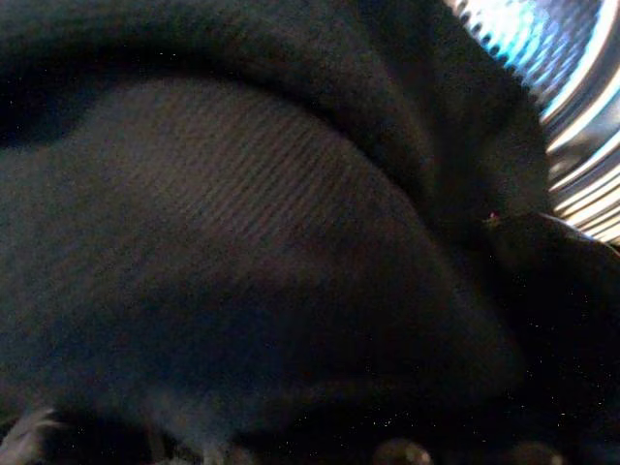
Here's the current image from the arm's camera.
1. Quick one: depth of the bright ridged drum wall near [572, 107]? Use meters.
About 0.391 meters.
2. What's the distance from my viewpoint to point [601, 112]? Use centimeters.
About 39.3 centimeters.
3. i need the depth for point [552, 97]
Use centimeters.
About 38.6 centimeters.
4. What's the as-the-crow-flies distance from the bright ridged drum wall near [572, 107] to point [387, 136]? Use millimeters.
About 426 millimeters.
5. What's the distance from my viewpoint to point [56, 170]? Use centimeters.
About 5.4 centimeters.
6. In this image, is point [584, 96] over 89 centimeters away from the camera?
No.
